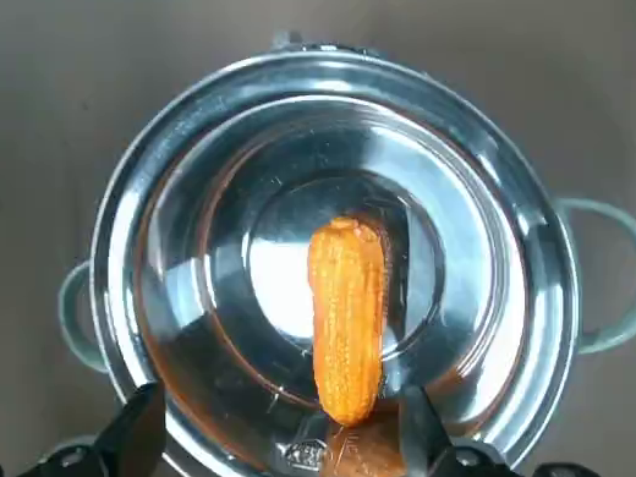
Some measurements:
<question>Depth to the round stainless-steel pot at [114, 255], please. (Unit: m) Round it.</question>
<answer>Depth: 0.25m.</answer>
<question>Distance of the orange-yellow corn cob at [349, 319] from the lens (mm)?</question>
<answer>Somewhere near 275mm.</answer>
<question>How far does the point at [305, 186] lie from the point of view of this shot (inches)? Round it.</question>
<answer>Looks like 12in.</answer>
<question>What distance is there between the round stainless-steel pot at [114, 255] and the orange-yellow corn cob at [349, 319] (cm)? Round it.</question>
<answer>13cm or so.</answer>
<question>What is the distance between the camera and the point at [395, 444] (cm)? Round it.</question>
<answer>It's about 28cm away.</answer>
